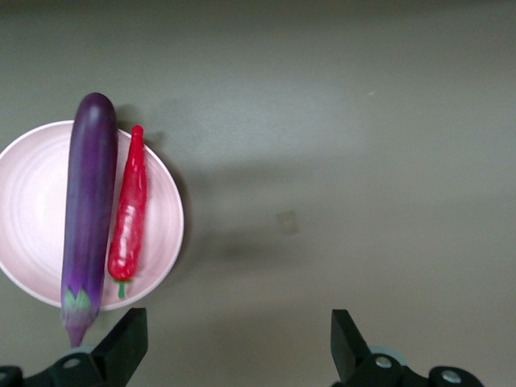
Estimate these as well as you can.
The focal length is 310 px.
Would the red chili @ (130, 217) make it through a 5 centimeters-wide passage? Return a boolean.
True

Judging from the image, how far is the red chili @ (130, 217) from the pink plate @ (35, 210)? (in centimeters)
~11.1 centimeters

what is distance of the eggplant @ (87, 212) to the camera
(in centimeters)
~29.0 centimeters

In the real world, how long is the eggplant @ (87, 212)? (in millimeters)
~247 millimeters

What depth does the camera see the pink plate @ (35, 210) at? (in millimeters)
~332 millimeters

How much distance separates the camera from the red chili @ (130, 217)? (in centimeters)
~31.6 centimeters

